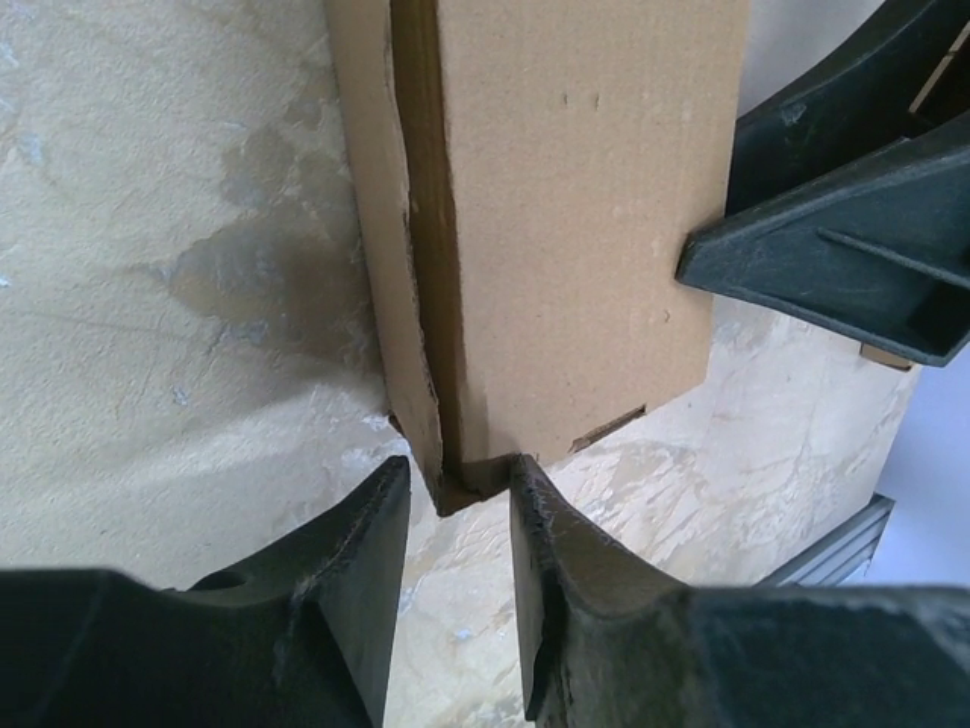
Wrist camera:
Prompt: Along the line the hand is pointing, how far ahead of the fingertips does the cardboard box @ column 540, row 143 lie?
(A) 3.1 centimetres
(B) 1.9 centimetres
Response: A

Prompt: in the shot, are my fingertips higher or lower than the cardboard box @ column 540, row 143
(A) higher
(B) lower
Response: B

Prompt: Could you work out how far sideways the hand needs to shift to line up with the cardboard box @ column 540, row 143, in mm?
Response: 18 millimetres to the right

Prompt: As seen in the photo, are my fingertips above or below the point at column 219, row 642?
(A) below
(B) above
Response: B

